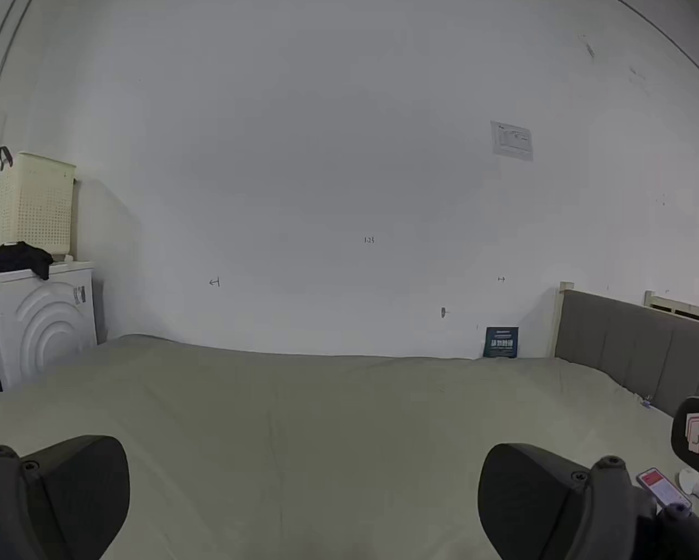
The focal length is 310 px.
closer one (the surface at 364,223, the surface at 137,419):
the surface at 137,419
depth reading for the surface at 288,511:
398 millimetres
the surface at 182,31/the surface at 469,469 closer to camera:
the surface at 469,469
